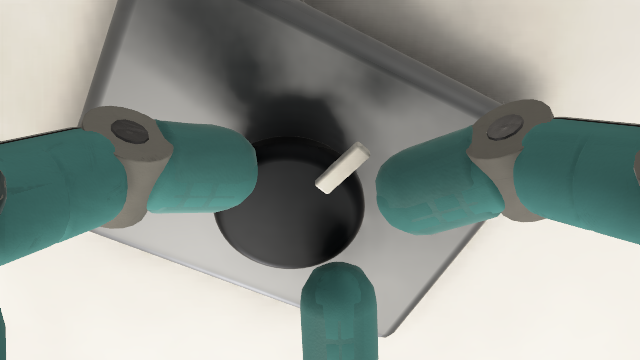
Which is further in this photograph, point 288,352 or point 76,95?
point 288,352

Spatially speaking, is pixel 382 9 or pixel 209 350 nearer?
pixel 382 9

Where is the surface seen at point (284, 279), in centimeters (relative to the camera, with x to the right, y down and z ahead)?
(-1.2, 3.4, 19.8)

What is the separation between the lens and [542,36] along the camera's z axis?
17.1cm

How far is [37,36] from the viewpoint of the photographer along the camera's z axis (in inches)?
6.71

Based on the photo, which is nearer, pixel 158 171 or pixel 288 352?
pixel 158 171

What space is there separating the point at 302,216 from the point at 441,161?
49 mm

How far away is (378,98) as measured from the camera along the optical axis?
0.530ft

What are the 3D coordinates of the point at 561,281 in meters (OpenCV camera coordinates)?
(0.094, 0.039, 0.223)

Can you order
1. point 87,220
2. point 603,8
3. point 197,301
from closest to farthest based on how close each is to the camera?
point 87,220 → point 603,8 → point 197,301

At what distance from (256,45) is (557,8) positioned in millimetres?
88

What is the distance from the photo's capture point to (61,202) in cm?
10.4

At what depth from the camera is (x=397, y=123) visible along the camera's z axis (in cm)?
16.6

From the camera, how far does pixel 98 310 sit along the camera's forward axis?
9.08 inches

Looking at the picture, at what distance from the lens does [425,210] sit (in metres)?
0.132

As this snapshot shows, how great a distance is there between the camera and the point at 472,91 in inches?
6.52

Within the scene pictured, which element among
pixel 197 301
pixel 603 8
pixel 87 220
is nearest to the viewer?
pixel 87 220

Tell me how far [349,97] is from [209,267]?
0.255ft

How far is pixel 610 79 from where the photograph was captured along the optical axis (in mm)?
178

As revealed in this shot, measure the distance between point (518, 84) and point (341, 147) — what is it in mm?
60

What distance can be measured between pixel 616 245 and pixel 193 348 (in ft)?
0.568

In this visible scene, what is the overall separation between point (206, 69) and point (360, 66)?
0.042 metres

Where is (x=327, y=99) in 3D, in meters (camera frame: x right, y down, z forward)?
(0.002, -0.023, 0.162)
